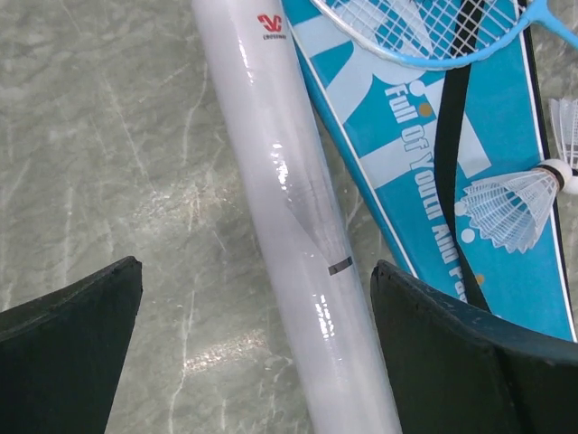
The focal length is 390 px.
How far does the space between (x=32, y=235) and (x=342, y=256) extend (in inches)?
9.87

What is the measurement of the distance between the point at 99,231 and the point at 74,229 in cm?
2.1

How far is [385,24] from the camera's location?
31.8 centimetres

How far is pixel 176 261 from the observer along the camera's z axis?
1.053 ft

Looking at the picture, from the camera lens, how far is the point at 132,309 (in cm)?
13.5

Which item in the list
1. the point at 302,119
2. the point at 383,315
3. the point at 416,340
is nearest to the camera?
the point at 416,340

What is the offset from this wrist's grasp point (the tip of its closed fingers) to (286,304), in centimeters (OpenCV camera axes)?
(1.1, 4.4, 13.3)

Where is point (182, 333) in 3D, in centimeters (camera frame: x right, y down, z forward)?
(-9.0, 9.8, 32.4)

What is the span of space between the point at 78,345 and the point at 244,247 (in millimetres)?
229

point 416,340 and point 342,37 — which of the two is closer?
point 416,340

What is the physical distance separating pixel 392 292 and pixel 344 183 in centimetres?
21.7

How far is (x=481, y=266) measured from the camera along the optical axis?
33.4cm

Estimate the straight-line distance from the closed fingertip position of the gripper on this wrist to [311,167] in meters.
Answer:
0.14

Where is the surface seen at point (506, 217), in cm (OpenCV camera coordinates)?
(17.9, 0.0, 32.8)

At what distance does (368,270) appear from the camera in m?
0.34

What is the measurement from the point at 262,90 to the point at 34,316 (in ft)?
0.69

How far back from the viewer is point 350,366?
0.909ft

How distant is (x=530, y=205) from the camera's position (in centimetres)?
27.4

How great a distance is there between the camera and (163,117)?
314 mm

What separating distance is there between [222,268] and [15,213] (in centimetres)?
17.4

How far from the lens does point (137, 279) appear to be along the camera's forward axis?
0.14 m

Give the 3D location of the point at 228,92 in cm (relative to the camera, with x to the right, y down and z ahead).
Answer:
(-4.2, -8.5, 26.6)

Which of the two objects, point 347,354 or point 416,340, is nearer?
point 416,340

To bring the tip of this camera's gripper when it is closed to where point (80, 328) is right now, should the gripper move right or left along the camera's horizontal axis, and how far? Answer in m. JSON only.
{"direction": "left", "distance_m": 0.041}

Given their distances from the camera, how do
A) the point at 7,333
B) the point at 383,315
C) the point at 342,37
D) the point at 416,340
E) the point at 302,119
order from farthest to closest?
the point at 342,37 → the point at 302,119 → the point at 383,315 → the point at 416,340 → the point at 7,333

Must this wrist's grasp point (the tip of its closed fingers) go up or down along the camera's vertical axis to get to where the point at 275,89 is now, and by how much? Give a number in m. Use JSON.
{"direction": "up", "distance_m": 0.104}

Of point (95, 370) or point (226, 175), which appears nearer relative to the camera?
point (95, 370)
